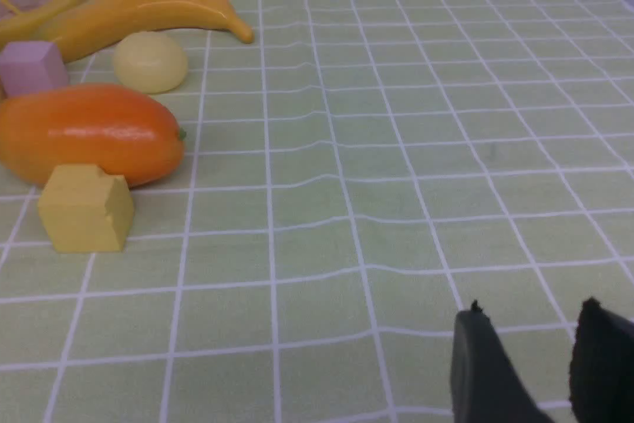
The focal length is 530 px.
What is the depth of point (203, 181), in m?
0.34
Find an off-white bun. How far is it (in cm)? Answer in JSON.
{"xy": [150, 60], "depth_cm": 40.6}
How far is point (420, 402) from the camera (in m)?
0.23
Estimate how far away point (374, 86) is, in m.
0.43
